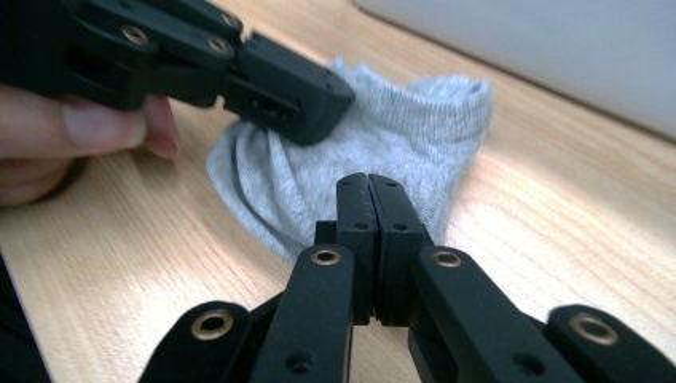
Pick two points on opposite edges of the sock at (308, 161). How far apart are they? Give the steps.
True span ~ 8.9 cm
Edges: (208, 174), (482, 139)
Span in the image = sqrt((482 - 208)**2 + (174 - 139)**2) = 276 px
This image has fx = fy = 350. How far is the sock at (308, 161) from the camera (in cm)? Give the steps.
Distance from the camera = focal length * true span / span in the image = 350 * 8.9 / 276 = 11.3 cm
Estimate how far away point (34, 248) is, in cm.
13.4
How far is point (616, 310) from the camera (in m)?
0.104
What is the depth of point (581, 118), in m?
0.146
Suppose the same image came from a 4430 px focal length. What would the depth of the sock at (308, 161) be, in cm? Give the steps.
Distance from the camera = focal length * true span / span in the image = 4430 * 8.9 / 276 = 142.9 cm
